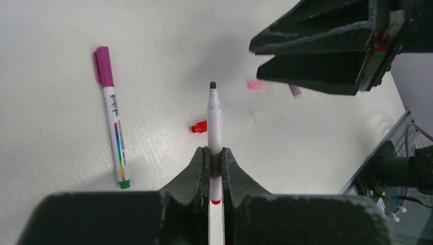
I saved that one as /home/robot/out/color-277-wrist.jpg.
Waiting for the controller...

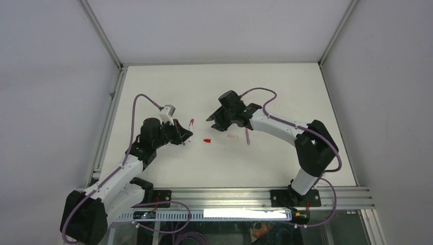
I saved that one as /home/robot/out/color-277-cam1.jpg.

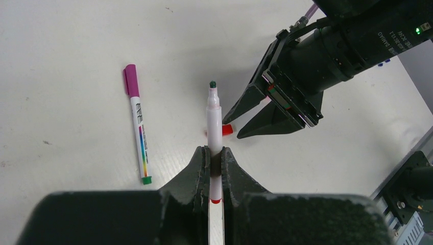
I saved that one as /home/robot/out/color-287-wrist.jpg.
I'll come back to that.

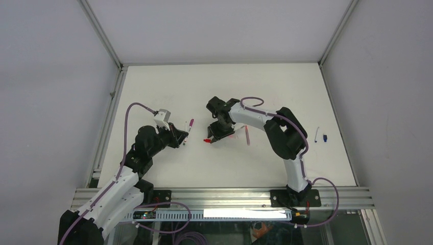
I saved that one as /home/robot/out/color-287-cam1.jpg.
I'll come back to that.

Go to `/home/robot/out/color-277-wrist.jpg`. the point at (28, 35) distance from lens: 19.4 centimeters.
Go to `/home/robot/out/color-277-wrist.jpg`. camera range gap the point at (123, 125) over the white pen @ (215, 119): 9.6 centimeters.
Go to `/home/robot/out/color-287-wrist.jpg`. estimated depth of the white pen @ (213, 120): 12.7 centimeters.
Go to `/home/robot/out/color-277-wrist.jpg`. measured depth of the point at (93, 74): 21.6 centimeters.
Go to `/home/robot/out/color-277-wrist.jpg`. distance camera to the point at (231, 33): 32.3 centimeters.
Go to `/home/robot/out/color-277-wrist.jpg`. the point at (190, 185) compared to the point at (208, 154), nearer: The point at (190, 185).
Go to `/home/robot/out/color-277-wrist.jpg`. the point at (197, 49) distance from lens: 28.6 centimeters.
